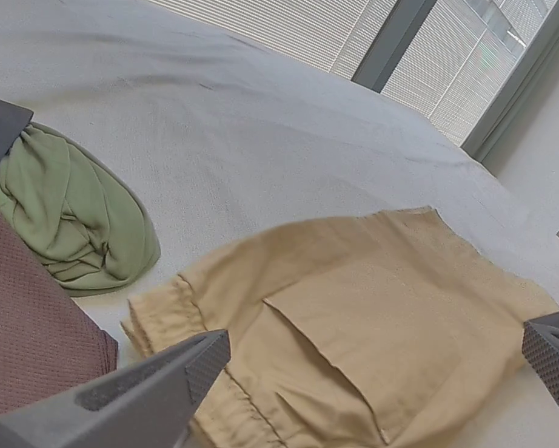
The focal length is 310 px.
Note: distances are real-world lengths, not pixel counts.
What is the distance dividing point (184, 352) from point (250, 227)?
0.229 metres

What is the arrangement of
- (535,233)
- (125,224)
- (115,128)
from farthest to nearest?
(535,233) → (115,128) → (125,224)

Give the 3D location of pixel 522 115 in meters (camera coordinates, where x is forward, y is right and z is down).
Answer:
(1.562, 1.572, -0.694)

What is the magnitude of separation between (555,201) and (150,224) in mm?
2158

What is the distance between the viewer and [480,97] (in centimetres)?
170.1

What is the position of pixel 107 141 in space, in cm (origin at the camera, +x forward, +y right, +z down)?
(31.0, -18.0, -7.7)

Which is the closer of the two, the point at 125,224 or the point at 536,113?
the point at 125,224

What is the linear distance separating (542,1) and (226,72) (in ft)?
7.326

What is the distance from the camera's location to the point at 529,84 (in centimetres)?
144.1

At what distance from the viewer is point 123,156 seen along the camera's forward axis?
1.009 feet

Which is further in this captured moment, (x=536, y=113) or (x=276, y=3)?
(x=536, y=113)

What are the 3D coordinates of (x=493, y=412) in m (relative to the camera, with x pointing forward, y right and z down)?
(0.233, 0.187, 0.191)

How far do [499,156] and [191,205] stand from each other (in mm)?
2150

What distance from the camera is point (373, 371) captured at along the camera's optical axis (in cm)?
18.5

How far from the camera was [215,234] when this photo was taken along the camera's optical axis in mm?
290

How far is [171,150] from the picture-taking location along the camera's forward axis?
1.144ft

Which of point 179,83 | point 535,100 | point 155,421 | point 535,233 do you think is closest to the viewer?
point 155,421

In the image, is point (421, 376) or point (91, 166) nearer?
point (421, 376)

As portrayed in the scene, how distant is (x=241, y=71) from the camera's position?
2.217 feet

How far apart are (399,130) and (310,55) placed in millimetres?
655

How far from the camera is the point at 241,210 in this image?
0.326m

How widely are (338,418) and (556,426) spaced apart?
291 millimetres

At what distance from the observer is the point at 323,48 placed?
128.8 centimetres
